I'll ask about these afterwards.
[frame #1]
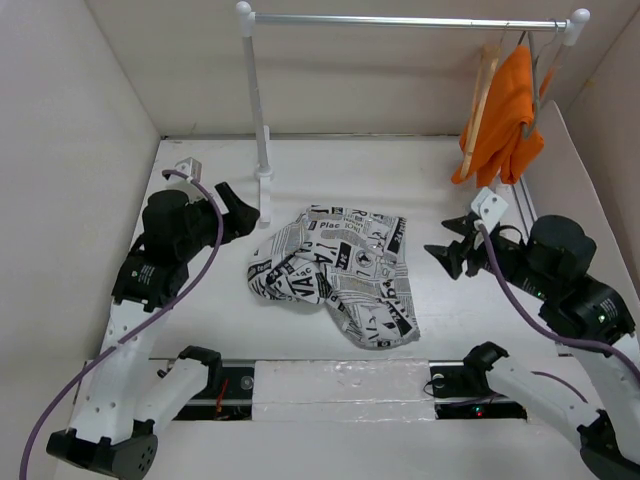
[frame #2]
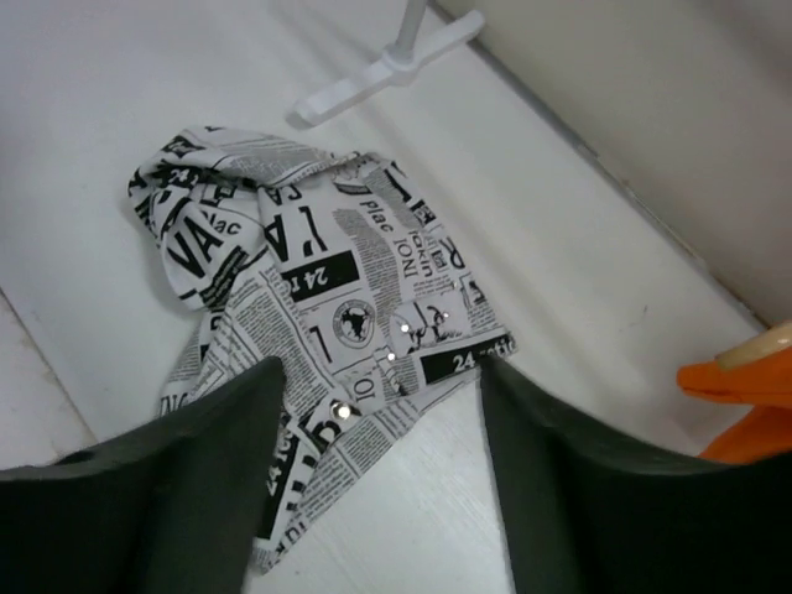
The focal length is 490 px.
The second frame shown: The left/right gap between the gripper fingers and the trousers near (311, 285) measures 7.8 cm left.
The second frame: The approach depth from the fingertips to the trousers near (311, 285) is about 23.6 cm.
